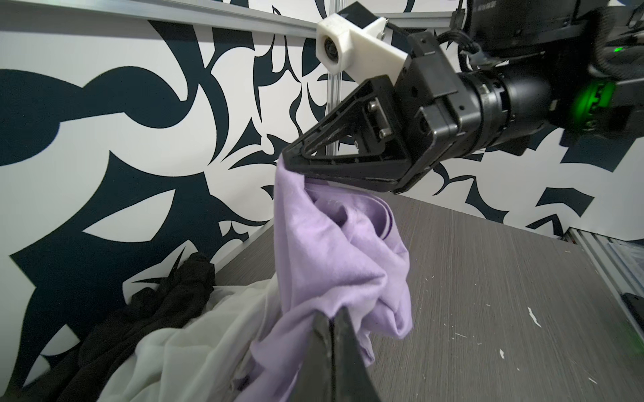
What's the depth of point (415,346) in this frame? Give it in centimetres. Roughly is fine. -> 35 centimetres
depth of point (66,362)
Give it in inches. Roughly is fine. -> 10 inches
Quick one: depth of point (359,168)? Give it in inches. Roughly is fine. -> 6 inches
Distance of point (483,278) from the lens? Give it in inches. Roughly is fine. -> 18 inches
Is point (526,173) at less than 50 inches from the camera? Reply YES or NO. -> YES
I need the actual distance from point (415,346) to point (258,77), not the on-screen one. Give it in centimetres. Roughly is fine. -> 55 centimetres
